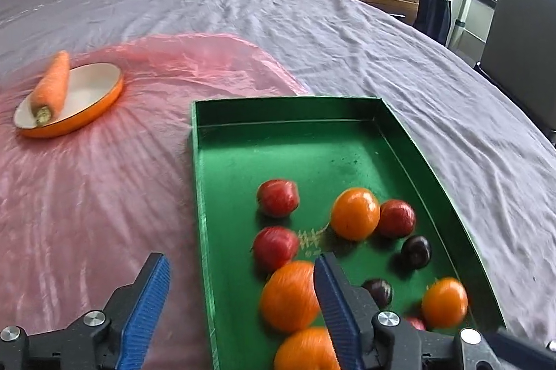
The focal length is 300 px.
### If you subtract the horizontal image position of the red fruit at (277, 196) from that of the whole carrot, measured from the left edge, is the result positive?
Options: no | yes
no

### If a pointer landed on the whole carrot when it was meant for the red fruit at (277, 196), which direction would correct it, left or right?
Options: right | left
right

